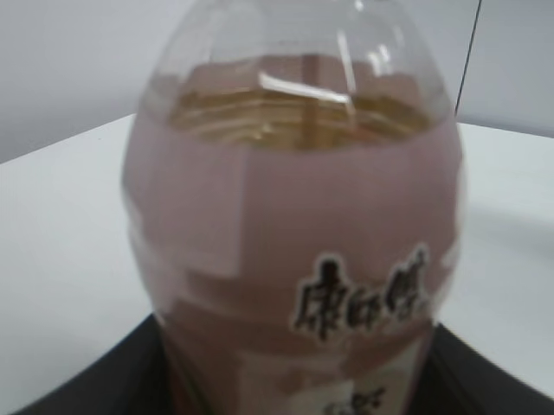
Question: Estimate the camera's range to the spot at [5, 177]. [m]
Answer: 0.368m.

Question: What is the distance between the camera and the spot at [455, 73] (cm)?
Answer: 54.1cm.

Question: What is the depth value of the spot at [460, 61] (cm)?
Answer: 53.3cm.

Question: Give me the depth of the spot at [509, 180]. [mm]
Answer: 396mm.

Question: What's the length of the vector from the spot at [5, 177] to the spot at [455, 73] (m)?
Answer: 0.509m.

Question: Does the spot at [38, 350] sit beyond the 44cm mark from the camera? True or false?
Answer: False.

